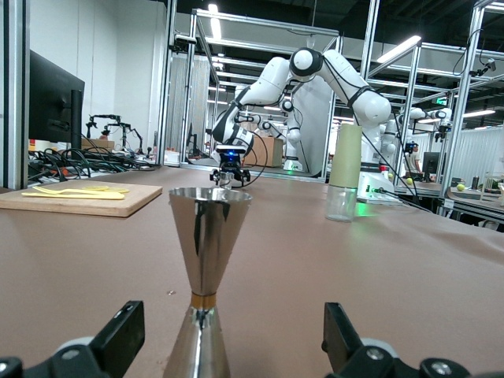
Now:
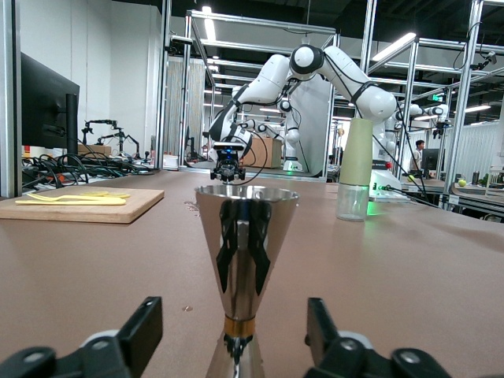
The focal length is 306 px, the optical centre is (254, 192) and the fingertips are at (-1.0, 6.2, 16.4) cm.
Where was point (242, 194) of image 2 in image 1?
[209, 196]
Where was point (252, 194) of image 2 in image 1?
[217, 196]
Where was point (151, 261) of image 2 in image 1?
[144, 251]
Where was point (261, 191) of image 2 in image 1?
[224, 193]
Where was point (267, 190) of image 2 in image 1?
[228, 193]
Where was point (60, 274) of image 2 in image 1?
[61, 260]
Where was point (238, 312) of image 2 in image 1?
[203, 290]
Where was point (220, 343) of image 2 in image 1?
[188, 314]
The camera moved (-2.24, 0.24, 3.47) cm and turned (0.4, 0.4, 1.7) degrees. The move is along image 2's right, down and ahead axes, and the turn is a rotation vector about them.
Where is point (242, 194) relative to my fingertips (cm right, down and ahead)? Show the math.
In image 1: (209, 196)
Lens distortion: small
Corrected for the turn = (209, 196) rotated by (-0.4, -0.4, -1.7) degrees = (207, 200)
Shift in x = 207 - 242 = -35 px
Pixels from centre = 207 - 254 = -47 px
Depth = (focal length · move right - pixels from centre · move ahead) / shift = (306 · (-2.24) - (-47) · 3.47) / (-35) = (-685.44 - (-163.09)) / (-35) = -522.35 / (-35) = 14.9 cm
Right of the camera = (x - centre x) · depth / focal length = (242 - 254) · 14.9 / 306 = -0.6 cm
Down from the camera = (y - centre y) · depth / focal length = (194 - 192) · 14.9 / 306 = 0.1 cm
From the fingertips = (right, down, depth) - fingertips = (-0.6, 0.1, 14.9) - (-1.0, 6.2, 16.4) = (0.4, -6.1, -1.5) cm
If I closed now, would that point be between the fingertips? no
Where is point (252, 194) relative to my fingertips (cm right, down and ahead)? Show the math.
In image 1: (217, 196)
Lens distortion: small
Corrected for the turn = (217, 196) rotated by (-0.4, -0.4, -1.7) degrees = (215, 199)
Shift in x = 215 - 252 = -37 px
Pixels from centre = 215 - 254 = -39 px
Depth = (focal length · move right - pixels from centre · move ahead) / shift = (306 · (-2.24) - (-39) · 3.47) / (-37) = (-685.44 - (-135.33)) / (-37) = -550.11 / (-37) = 14.9 cm
Right of the camera = (x - centre x) · depth / focal length = (252 - 254) · 14.9 / 306 = -0.1 cm
Down from the camera = (y - centre y) · depth / focal length = (194 - 192) · 14.9 / 306 = 0.1 cm
From the fingertips = (right, down, depth) - fingertips = (-0.1, 0.1, 14.9) - (-1.0, 6.2, 16.4) = (0.9, -6.1, -1.5) cm
If I closed now, would that point be between the fingertips? no
